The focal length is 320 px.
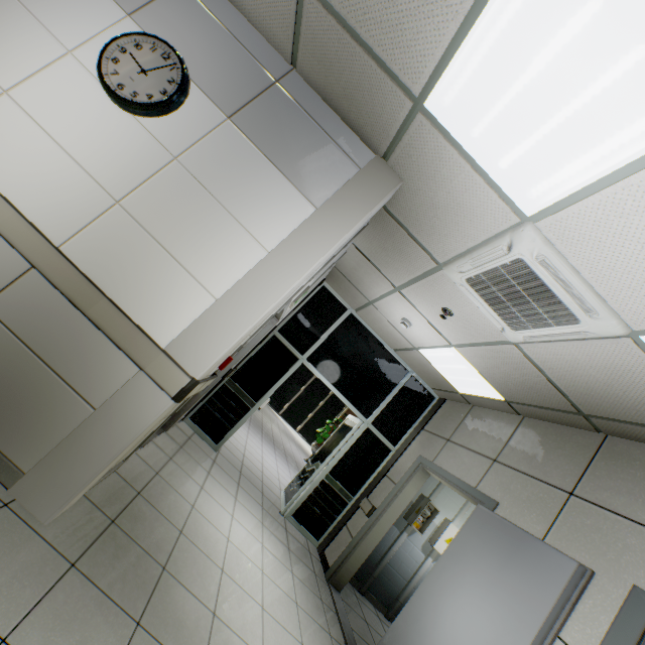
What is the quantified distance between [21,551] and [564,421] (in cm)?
451

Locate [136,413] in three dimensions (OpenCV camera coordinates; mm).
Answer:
(-1170, 574, 2029)

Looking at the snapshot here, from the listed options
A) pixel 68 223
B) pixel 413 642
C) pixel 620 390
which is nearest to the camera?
pixel 68 223

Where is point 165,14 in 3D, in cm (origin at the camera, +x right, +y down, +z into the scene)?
(-116, -227, 238)

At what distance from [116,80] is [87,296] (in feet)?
4.92

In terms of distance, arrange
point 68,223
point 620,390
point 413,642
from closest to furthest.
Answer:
1. point 68,223
2. point 620,390
3. point 413,642

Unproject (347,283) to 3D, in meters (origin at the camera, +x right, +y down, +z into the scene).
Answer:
(0.39, -0.61, 5.09)

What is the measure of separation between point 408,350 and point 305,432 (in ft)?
47.7

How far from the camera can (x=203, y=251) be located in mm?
2240

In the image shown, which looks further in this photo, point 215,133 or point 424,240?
point 424,240

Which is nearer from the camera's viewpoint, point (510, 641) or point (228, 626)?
point (510, 641)

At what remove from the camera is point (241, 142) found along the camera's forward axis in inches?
93.6

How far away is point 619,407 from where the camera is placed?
8.78 ft

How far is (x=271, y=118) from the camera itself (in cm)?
244

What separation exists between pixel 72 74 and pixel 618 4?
302 centimetres

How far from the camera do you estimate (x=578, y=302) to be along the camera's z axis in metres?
2.13

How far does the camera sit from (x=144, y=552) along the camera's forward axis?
7.56 ft

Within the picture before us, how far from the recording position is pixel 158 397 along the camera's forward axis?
2.06 meters

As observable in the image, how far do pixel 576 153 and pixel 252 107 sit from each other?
212 centimetres

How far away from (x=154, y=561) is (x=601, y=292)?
3.52m

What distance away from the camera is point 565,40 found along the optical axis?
1312 millimetres

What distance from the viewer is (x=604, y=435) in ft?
10.2

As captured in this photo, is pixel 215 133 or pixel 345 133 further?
pixel 345 133
